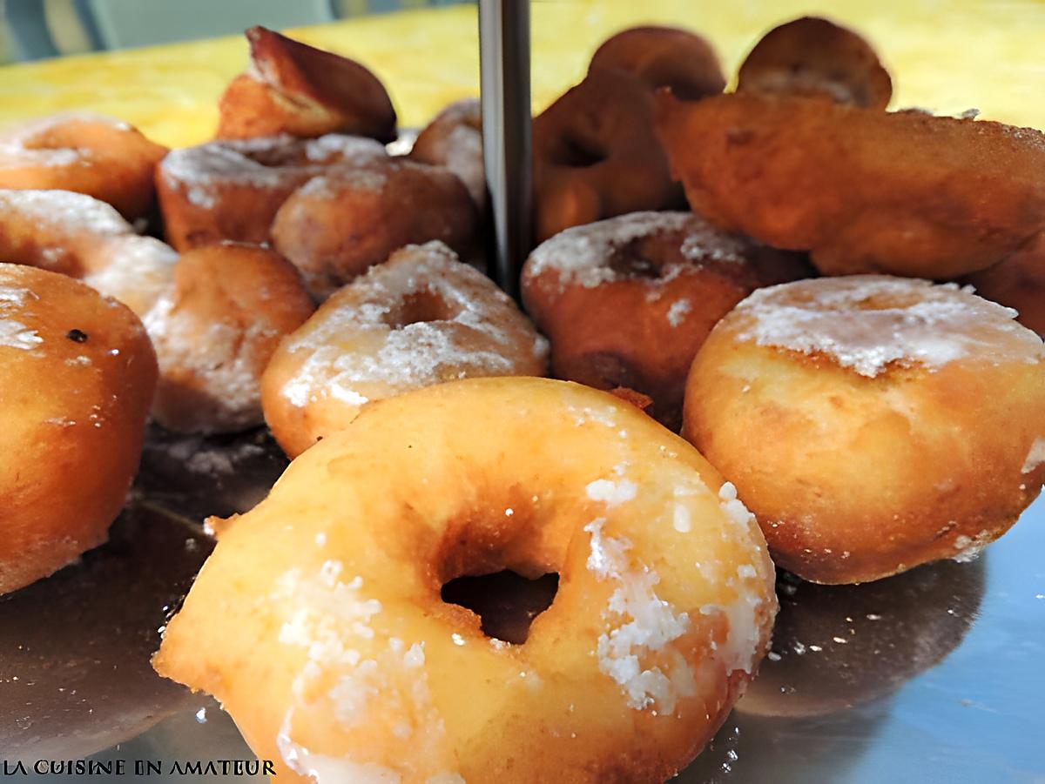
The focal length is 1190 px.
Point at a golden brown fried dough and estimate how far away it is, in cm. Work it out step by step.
Pixel: (370, 219)
Edge pixels: (273, 244), (468, 197)
Size in pixels = √((468 − 273)² + (244 − 197)²) = 201 px
Physical size ≈ 6.0 cm
Depth = focal length × physical size / size in pixels = 1190 × 6.0 / 201 = 35.5 cm
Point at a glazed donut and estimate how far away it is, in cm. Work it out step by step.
Pixel: (395, 343)
Edge pixels: (261, 397), (508, 298)
Size in pixels = √((508 − 261)² + (397 − 298)²) = 266 px
Physical size ≈ 6.7 cm
Depth = focal length × physical size / size in pixels = 1190 × 6.7 / 266 = 30.0 cm
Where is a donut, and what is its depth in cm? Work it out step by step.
Pixel: (643, 298)
Edge pixels: (538, 327), (798, 257)
Size in pixels = √((798 − 538)² + (327 − 257)²) = 269 px
Physical size ≈ 7.2 cm
Depth = focal length × physical size / size in pixels = 1190 × 7.2 / 269 = 31.9 cm
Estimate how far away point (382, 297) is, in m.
0.316
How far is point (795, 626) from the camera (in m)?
0.271
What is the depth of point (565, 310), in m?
0.324
